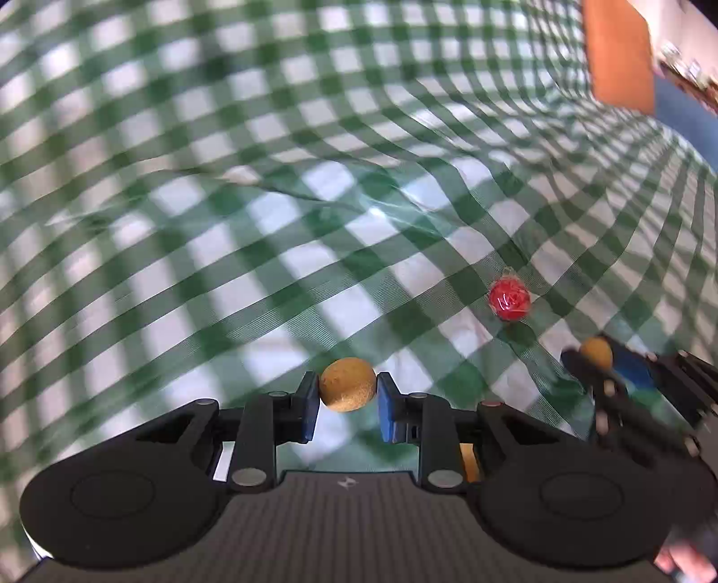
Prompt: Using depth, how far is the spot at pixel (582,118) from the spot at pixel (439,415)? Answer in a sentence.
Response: The direct distance between the spot at pixel (582,118) and the spot at pixel (439,415) works out to 64.1 cm.

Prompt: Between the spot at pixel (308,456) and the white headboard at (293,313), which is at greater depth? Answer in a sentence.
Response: I can't tell, because I don't see any white headboard.

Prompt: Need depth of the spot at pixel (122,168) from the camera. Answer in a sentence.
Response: Seen from the camera, the spot at pixel (122,168) lies at a depth of 24.6 cm.

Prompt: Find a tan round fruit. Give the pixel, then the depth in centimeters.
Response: (347,389), 13.8 cm

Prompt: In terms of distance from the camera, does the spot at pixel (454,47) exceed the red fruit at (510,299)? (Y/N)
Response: Y

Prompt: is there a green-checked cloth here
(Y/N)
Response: Y

